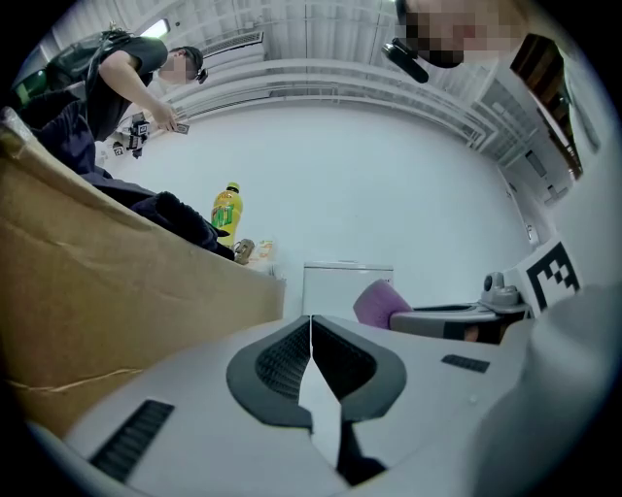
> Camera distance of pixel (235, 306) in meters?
0.228 meters
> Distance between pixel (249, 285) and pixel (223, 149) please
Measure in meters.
1.368 meters
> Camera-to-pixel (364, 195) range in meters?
0.889 meters
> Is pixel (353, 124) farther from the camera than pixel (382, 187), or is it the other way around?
pixel (353, 124)
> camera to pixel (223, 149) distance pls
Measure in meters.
1.039 meters
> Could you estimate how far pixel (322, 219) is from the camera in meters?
0.836 meters
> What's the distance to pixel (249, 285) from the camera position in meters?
0.281 meters
